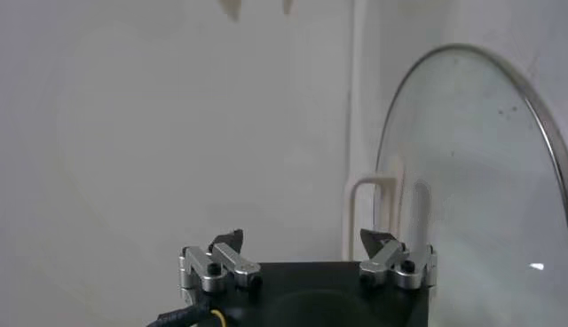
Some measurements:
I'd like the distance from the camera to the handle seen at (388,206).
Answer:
Roughly 35.5 cm.
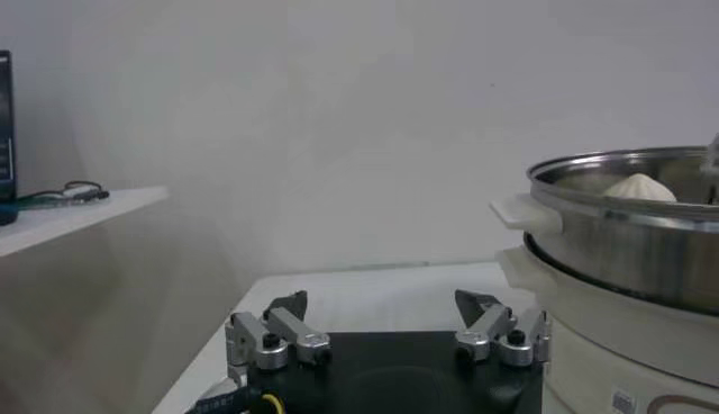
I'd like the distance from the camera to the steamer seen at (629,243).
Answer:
Roughly 25.8 cm.
